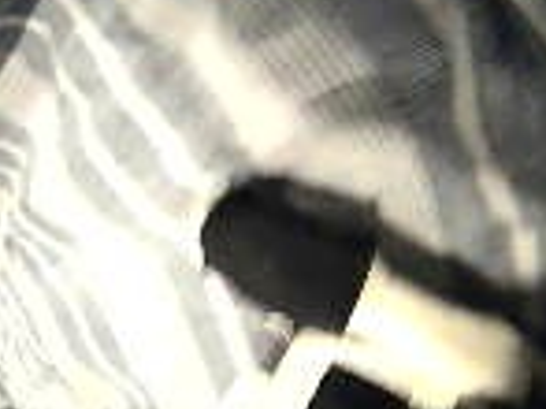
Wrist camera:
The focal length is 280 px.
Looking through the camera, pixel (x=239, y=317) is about 65 mm away.
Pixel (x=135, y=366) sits 83 mm from the camera.
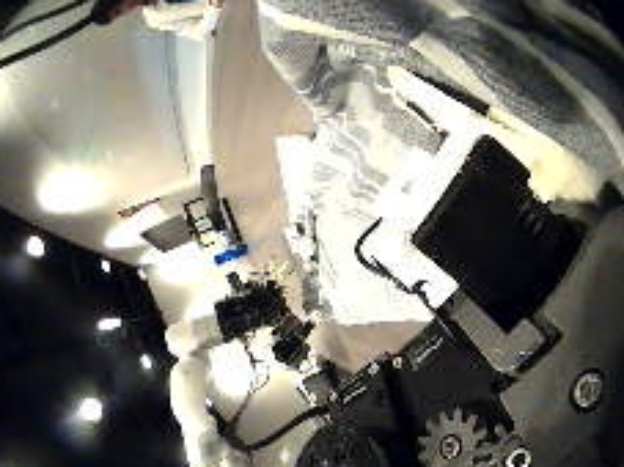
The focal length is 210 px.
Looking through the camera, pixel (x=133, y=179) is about 2001 mm away.
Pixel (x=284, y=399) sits 3882 mm from the camera.
